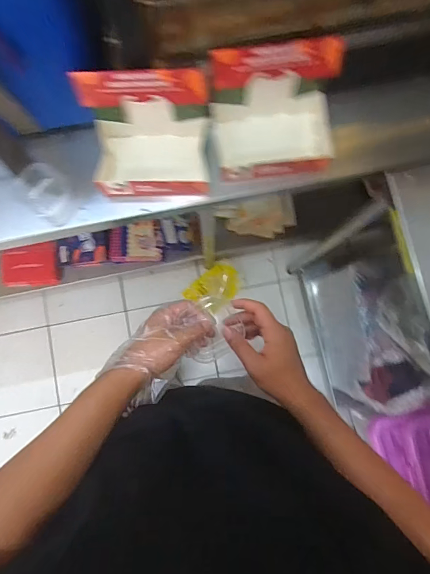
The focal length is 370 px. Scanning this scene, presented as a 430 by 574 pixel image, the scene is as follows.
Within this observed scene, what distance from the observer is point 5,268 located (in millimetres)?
1203

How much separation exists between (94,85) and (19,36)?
93mm

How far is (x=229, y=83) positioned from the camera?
20.02 inches

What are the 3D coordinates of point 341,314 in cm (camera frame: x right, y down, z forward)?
(37.0, 8.0, 107.9)

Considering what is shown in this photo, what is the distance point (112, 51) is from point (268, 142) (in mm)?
285

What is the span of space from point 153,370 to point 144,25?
417 millimetres

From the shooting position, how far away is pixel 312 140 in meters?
0.626

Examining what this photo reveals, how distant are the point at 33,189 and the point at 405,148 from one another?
0.696 metres

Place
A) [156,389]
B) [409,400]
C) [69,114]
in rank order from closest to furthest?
[156,389], [69,114], [409,400]

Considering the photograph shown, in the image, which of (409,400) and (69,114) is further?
(409,400)

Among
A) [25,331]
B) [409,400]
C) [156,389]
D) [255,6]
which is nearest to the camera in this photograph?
[156,389]

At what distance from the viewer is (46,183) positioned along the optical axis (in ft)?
2.044

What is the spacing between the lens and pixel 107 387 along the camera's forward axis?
0.407m

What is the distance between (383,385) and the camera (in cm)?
108.5

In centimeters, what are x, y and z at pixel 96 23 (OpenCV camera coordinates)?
(-13.9, -30.7, 43.2)

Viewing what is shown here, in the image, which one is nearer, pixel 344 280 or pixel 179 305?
pixel 179 305

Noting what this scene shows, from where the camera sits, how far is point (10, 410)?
4.466 feet

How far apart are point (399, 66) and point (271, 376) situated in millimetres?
612

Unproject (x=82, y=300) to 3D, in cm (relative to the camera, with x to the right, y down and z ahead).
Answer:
(-50.5, 5.2, 141.0)

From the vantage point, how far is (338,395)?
1.277 meters

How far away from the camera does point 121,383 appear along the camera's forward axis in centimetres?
41.1

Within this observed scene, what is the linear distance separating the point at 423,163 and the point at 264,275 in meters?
0.774
